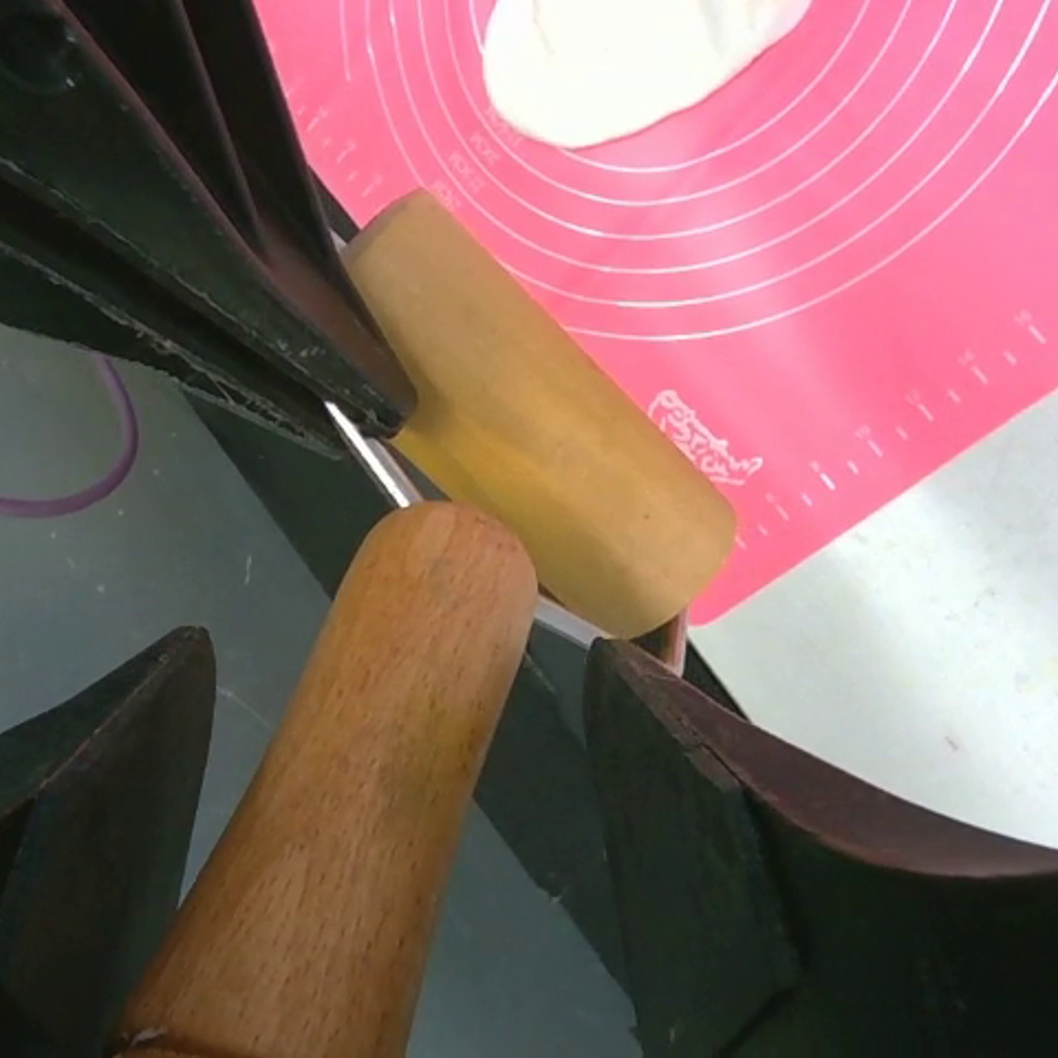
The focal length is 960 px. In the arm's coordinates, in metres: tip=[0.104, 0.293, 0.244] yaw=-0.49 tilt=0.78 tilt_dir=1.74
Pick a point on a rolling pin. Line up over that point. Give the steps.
Rolling pin: pixel (285, 970)
Where the gripper would land: (399, 644)
Gap right in the image ~ 0.022 m (measured parallel to the ground, though from here the point appears left of the landing spot)
Gap up in the image ~ -0.010 m
Image right, in the arm's axes = (cos(yaw), sin(yaw)) = (cos(-0.49), sin(-0.49)) = (0.882, -0.471)
Image up, in the arm's axes = (-sin(yaw), cos(yaw)) = (0.471, 0.882)
Move = gap right * image right + gap up * image up = 0.022 * (0.882, -0.471) + (-0.010) * (0.471, 0.882) = (0.015, -0.019) m
New position = tip + move = (0.104, 0.293) + (0.015, -0.019) = (0.119, 0.274) m
Distance to move = sqrt(0.015**2 + (-0.019)**2) = 0.024 m
Lined up before moving (within 0.02 m)? 0.024 >= 0.02, so no
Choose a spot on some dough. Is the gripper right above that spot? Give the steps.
Dough: pixel (598, 65)
Where the gripper would land: (399, 644)
Gap right in the image ~ -0.063 m (measured parallel to the ground, though from here the point appears right of the landing spot)
Gap up in the image ~ 0.124 m
Image right, in the arm's axes = (cos(yaw), sin(yaw)) = (cos(-0.49), sin(-0.49)) = (0.882, -0.471)
Image up, in the arm's axes = (-sin(yaw), cos(yaw)) = (0.471, 0.882)
Move = gap right * image right + gap up * image up = -0.063 * (0.882, -0.471) + 0.124 * (0.471, 0.882) = (0.003, 0.139) m
New position = tip + move = (0.104, 0.293) + (0.003, 0.139) = (0.107, 0.432) m
Distance to move = sqrt(0.003**2 + 0.139**2) = 0.139 m
Lined up (within 0.02 m)? 0.139 >= 0.02, so no
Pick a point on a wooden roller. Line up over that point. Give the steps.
Wooden roller: pixel (525, 435)
Where the gripper would land: (399, 644)
Gap right in the image ~ 0.002 m
Gap up in the image ~ 0.027 m
Image right, in the arm's axes = (cos(yaw), sin(yaw)) = (cos(-0.49), sin(-0.49)) = (0.882, -0.471)
Image up, in the arm's axes = (-sin(yaw), cos(yaw)) = (0.471, 0.882)
Move = gap right * image right + gap up * image up = 0.002 * (0.882, -0.471) + 0.027 * (0.471, 0.882) = (0.014, 0.023) m
New position = tip + move = (0.104, 0.293) + (0.014, 0.023) = (0.118, 0.316) m
Distance to move = sqrt(0.014**2 + 0.023**2) = 0.027 m
Lined up before moving (within 0.02 m)? 0.027 >= 0.02, so no
